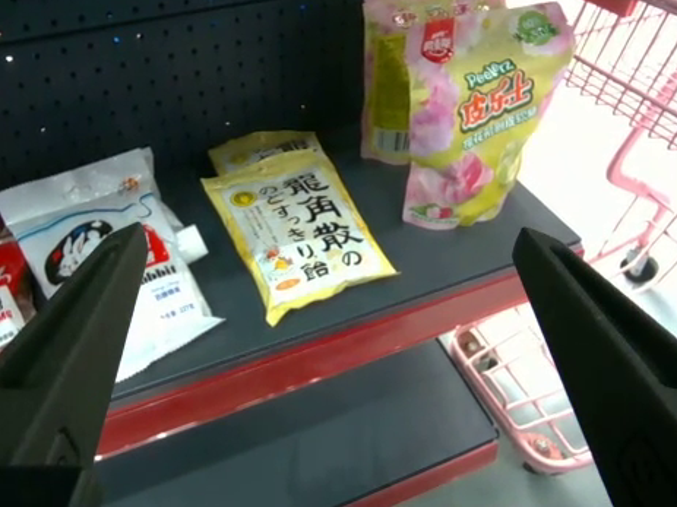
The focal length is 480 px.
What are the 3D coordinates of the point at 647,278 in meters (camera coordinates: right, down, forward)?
(0.662, 0.055, 1.091)

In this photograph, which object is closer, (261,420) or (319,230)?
(319,230)

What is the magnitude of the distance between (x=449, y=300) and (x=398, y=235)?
84mm

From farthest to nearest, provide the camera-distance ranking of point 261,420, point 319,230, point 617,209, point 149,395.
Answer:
point 617,209 → point 261,420 → point 319,230 → point 149,395

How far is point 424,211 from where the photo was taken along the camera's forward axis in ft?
1.639

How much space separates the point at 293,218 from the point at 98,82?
23.6 cm

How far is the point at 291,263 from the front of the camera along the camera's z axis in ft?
1.414

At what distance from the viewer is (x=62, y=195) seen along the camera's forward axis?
1.408 feet

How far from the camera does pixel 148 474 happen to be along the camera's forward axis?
0.674 m

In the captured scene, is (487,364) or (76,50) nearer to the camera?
(76,50)

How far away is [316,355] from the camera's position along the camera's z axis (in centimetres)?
42.3

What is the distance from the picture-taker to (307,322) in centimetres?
41.8

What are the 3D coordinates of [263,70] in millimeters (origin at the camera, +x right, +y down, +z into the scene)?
(-83, -202, 530)

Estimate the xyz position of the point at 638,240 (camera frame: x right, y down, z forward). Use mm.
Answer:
(602, -25, 1022)

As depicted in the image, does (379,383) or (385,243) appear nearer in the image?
(385,243)

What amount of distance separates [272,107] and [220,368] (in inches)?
12.68

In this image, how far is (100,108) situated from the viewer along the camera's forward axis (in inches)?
18.77

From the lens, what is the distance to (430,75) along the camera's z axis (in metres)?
0.411

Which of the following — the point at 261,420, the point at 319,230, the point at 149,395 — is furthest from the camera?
the point at 261,420

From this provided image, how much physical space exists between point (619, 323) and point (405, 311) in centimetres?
34.9

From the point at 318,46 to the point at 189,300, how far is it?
0.322m

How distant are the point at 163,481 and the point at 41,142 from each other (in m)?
0.491

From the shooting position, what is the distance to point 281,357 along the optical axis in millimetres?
407
